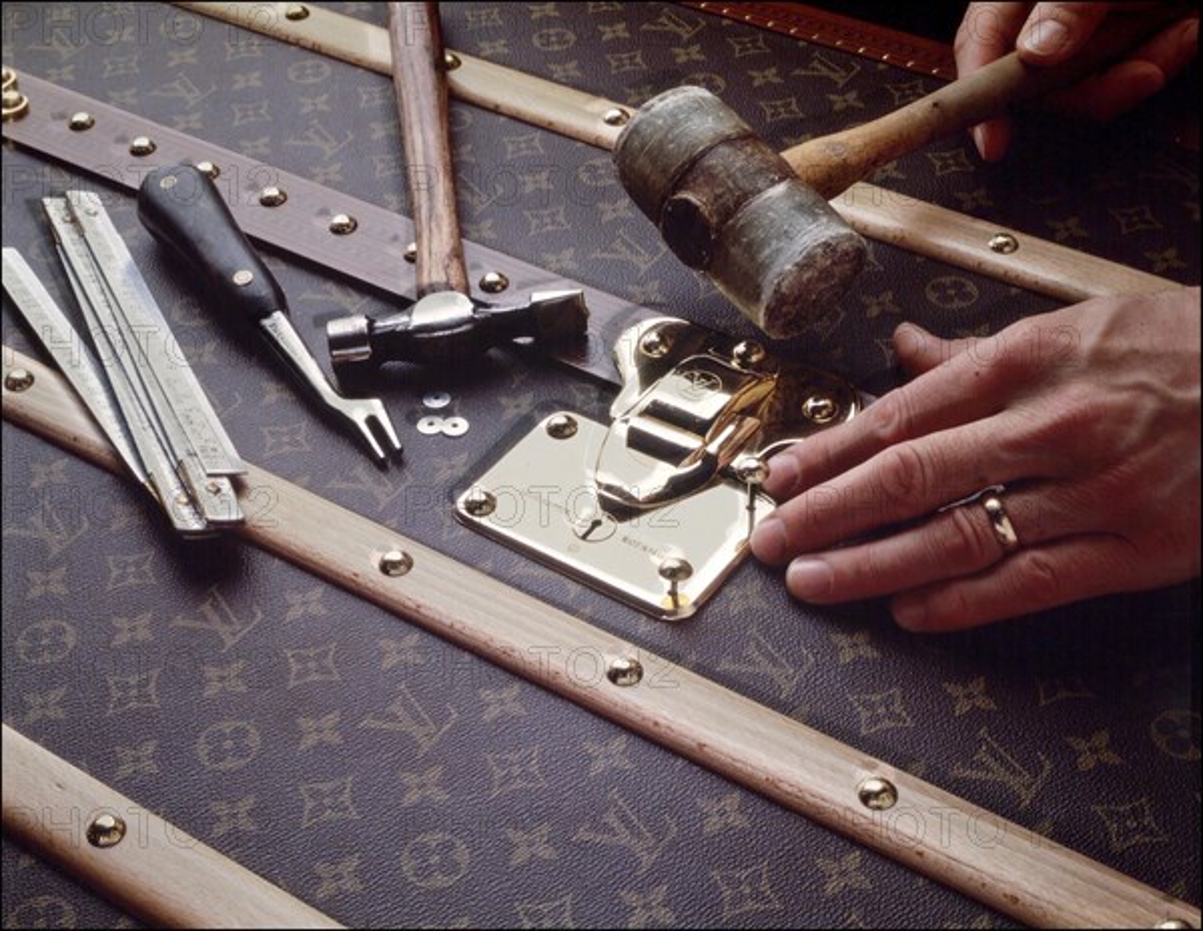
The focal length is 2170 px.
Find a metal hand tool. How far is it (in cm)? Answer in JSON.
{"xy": [247, 285], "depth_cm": 74.5}
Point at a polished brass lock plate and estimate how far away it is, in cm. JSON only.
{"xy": [600, 538], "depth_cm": 68.5}
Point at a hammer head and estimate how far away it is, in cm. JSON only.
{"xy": [736, 209], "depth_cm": 70.9}
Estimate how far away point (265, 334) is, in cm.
74.2
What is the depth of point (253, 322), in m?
0.745
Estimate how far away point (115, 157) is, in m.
0.835
